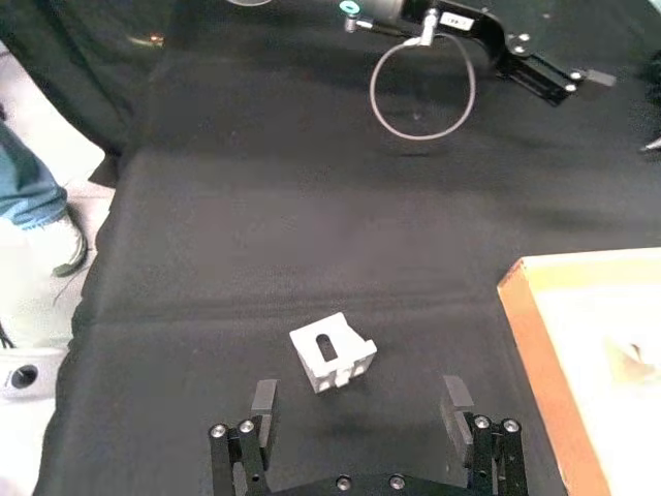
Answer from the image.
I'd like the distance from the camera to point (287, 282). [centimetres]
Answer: The camera is 27.4 centimetres from point (287, 282).
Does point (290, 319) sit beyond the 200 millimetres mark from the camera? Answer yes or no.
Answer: Yes.
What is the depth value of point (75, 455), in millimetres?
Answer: Close to 212 millimetres.
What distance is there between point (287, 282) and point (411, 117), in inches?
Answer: ~7.9 inches
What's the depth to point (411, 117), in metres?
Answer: Roughly 0.369 metres from the viewpoint.
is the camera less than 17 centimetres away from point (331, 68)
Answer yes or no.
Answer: No.
